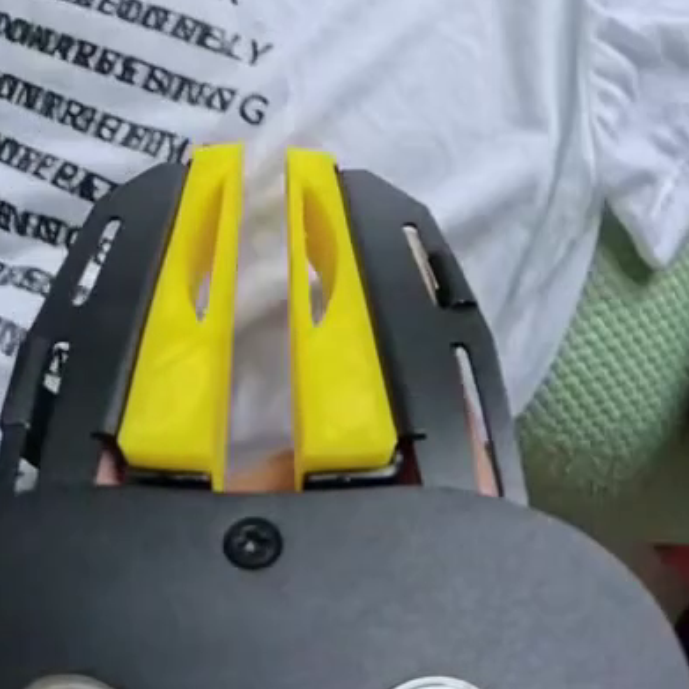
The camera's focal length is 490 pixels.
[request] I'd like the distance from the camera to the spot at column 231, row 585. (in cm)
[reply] 5.2
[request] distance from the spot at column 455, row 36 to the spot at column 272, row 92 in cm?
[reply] 9.1
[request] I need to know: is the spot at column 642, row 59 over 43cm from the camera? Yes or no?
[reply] no
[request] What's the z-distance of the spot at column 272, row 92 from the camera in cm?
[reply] 18.0
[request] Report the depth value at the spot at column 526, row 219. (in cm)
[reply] 20.5
